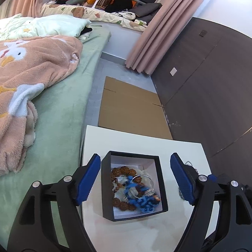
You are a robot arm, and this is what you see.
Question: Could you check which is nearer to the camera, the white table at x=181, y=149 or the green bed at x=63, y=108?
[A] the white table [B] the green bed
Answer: [B]

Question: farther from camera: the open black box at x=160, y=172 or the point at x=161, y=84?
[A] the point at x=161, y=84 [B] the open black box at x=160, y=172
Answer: [A]

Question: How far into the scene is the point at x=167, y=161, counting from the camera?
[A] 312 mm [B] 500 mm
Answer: [A]

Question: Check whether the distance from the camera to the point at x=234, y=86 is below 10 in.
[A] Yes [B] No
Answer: [B]

